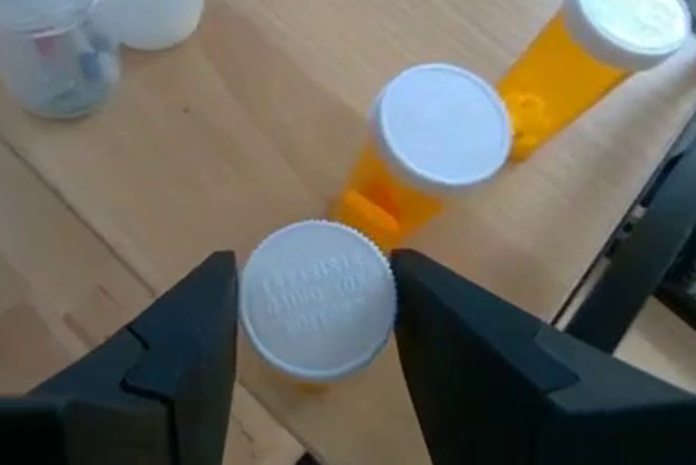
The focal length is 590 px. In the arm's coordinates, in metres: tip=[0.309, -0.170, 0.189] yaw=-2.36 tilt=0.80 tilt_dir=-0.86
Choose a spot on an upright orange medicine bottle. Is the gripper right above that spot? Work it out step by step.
Upright orange medicine bottle: pixel (314, 305)
Where the gripper would land: (323, 272)
Gap right in the image: about -0.004 m
Gap up in the image: about -0.009 m
Image right, in the arm's axes = (cos(yaw), sin(yaw)) = (cos(-2.36), sin(-2.36)) = (-0.710, -0.704)
Image up, in the arm's axes = (-sin(yaw), cos(yaw)) = (0.704, -0.710)
Move = gap right * image right + gap up * image up = -0.004 * (-0.710, -0.704) + (-0.009) * (0.704, -0.710) = (-0.003, 0.009) m
Goal = tip + move = (0.309, -0.170) + (-0.003, 0.009) = (0.306, -0.161) m
Distance to move = sqrt((-0.003)^2 + 0.009^2) = 0.009 m
Lined up (within 0.02 m)? 0.009 < 0.02, so yes
